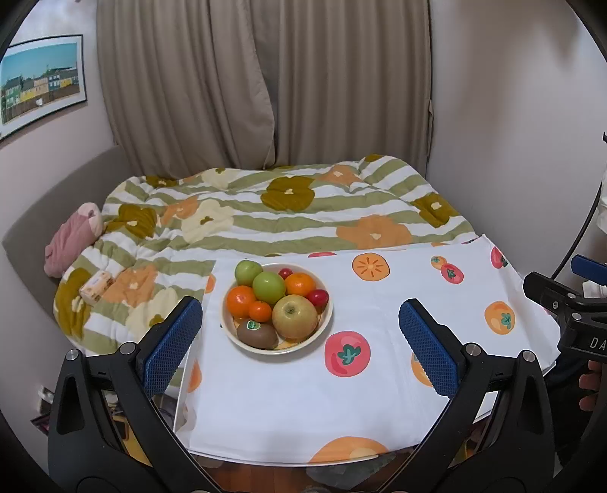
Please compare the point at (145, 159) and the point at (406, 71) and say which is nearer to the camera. Between the point at (145, 159) and the point at (406, 71), the one more in the foreground is the point at (406, 71).
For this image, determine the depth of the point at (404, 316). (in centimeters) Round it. The distance from the camera to the point at (404, 316) is 10 cm.
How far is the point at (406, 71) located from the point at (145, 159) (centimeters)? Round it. The Euclidean distance from the point at (406, 71) to the point at (145, 159) measures 179 cm.
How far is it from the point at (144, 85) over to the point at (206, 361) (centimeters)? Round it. A string stretched from the point at (144, 85) to the point at (206, 361) would measure 154 cm.
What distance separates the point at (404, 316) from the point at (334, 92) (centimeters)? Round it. The segment joining the point at (404, 316) and the point at (334, 92) has a length of 139 cm.
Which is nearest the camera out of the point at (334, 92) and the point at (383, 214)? Weighing the point at (334, 92) against the point at (383, 214) for camera distance, the nearer is the point at (383, 214).
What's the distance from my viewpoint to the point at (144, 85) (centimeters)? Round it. Along the camera's viewing axis, the point at (144, 85) is 98 cm out.
